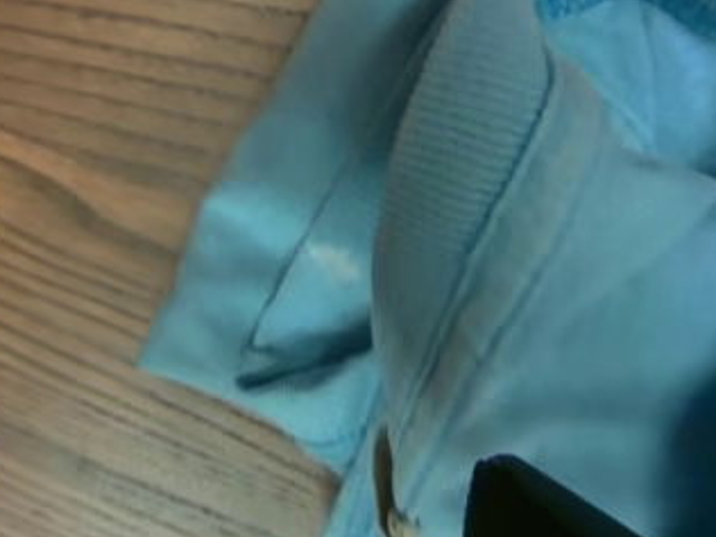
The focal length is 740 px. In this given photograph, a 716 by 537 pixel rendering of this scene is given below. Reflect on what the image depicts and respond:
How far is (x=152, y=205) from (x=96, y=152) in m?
0.019

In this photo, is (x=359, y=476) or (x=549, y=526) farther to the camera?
(x=359, y=476)

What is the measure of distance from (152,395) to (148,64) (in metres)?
0.083

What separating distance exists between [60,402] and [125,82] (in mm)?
85

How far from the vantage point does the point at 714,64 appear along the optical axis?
6.13 inches

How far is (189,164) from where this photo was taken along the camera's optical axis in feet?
0.561

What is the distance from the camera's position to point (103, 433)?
185mm

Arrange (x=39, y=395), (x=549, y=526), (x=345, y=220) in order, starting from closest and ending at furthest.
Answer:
(x=549, y=526) < (x=345, y=220) < (x=39, y=395)

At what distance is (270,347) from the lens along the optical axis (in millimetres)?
162

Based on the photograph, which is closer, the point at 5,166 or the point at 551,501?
the point at 551,501

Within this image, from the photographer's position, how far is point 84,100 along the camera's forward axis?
168 mm

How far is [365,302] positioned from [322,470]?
53mm

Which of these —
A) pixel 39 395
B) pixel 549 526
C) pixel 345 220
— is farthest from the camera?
pixel 39 395

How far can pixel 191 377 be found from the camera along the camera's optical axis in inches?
6.55

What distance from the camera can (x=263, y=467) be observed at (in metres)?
0.187

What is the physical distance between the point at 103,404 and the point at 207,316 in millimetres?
44

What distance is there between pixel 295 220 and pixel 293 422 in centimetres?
4.4

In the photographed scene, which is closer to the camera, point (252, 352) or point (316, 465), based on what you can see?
point (252, 352)

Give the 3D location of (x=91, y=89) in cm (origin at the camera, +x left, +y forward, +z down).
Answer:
(6.4, 16.7, -4.3)

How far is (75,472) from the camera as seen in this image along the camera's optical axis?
18.8cm

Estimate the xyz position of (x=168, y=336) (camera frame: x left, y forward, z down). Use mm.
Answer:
(44, 166, 16)

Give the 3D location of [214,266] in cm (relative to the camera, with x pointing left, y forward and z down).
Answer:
(3.2, 16.3, 0.0)

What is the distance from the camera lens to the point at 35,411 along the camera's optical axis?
184mm
